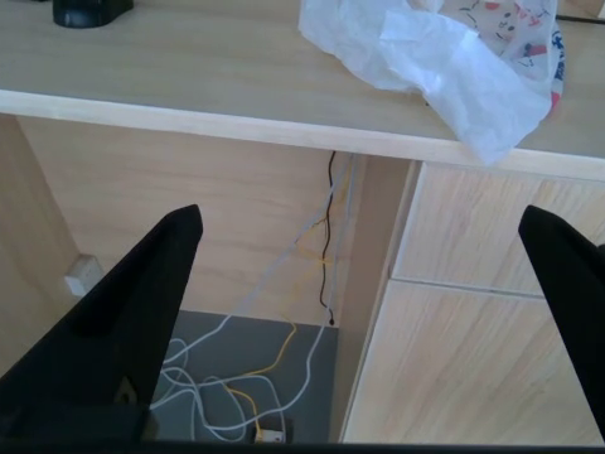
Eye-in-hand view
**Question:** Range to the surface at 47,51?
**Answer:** About 0.366 metres.

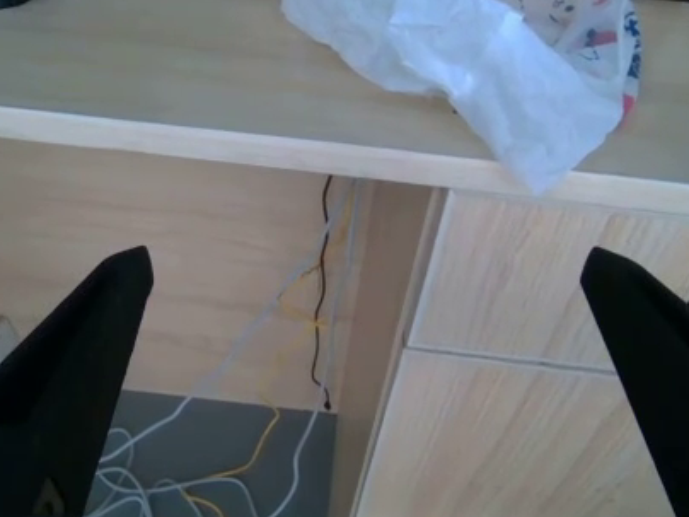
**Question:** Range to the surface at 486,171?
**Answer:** About 0.292 metres.

